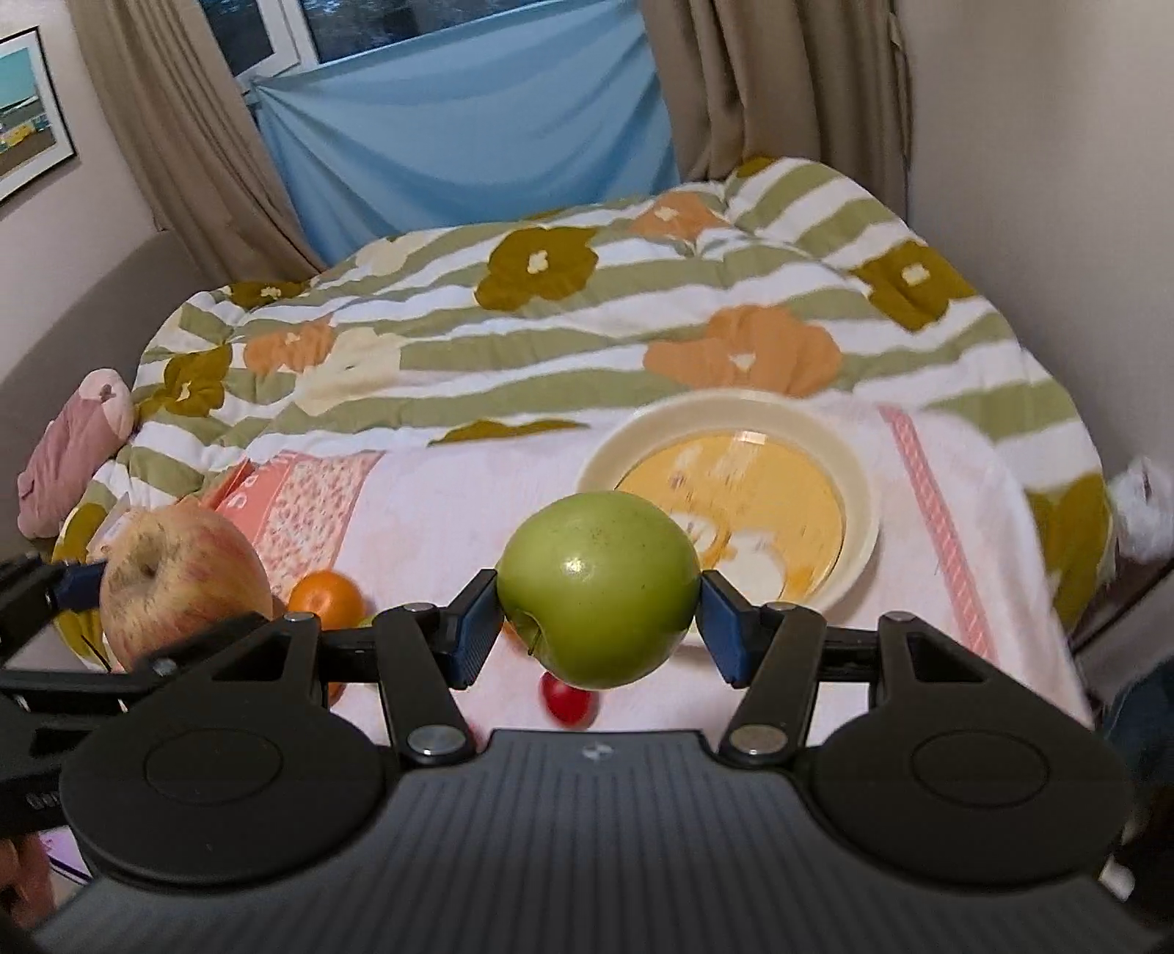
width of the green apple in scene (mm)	46
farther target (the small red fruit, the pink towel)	pink towel
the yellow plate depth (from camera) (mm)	325
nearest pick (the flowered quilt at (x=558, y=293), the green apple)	green apple
